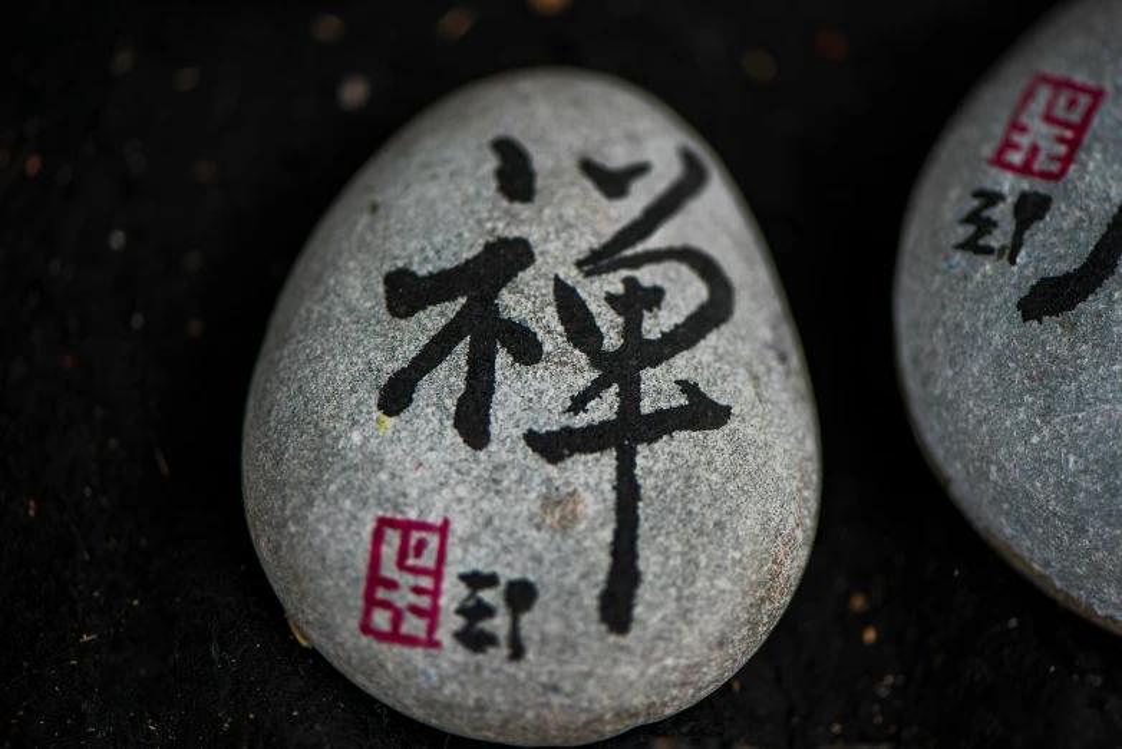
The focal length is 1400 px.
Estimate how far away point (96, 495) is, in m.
0.15
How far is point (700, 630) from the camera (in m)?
0.13
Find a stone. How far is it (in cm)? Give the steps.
Pixel: (537, 421)
Edges: (525, 742), (548, 71)
Apparent span = √((548 − 525)² + (742 − 71)²) = 671 px
Actual span ≈ 6.2 cm
Depth = focal length × actual span ÷ apparent span = 1400 × 6.2 ÷ 671 = 12.9 cm
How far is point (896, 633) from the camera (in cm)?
15.3
